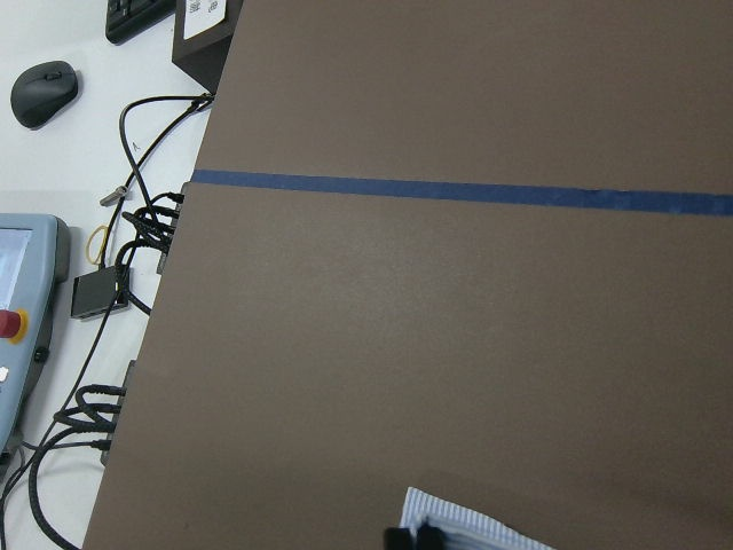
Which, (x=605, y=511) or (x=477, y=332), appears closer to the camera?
(x=605, y=511)

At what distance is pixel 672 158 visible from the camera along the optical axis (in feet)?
0.796

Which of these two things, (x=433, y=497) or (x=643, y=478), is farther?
(x=433, y=497)

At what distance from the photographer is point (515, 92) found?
0.941 feet

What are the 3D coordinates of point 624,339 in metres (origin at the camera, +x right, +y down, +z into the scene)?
(0.112, 0.029, 0.231)

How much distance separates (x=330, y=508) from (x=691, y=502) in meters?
0.162

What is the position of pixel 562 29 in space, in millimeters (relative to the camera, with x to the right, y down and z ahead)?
(105, -131, 284)

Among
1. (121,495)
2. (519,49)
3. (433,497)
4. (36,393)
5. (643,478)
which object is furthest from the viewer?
(36,393)

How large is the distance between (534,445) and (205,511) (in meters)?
0.190

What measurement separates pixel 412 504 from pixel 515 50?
0.243 meters

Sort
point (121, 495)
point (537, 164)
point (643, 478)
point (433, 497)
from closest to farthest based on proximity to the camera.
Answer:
1. point (643, 478)
2. point (433, 497)
3. point (537, 164)
4. point (121, 495)

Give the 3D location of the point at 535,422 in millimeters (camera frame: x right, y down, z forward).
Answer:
(75, 67, 238)

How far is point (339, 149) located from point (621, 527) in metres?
0.246

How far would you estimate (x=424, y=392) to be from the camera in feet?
0.869

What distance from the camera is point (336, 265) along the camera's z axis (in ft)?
1.013

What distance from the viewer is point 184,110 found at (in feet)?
1.873

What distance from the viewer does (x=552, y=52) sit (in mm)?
283

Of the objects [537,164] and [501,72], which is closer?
[537,164]

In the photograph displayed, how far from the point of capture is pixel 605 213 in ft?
0.818

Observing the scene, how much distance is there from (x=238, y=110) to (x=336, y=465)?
252 millimetres

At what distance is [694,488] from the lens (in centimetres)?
20.6

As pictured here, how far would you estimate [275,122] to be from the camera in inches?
14.20

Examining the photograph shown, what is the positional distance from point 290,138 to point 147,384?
0.188m
